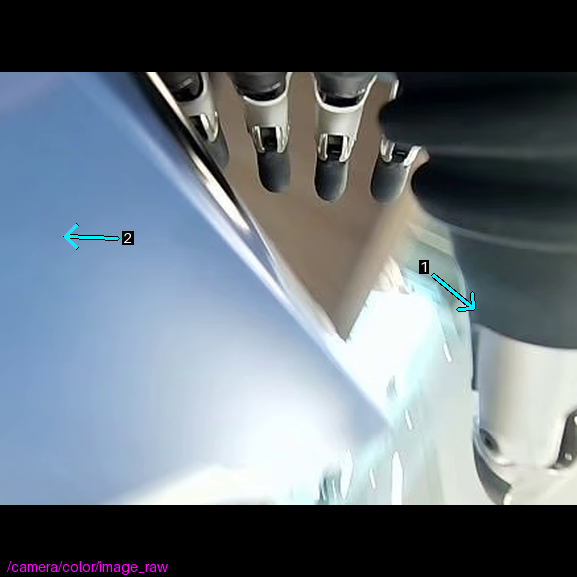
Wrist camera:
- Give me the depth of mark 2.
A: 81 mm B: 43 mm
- A
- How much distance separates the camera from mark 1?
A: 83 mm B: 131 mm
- A
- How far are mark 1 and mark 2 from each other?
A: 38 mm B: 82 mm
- B
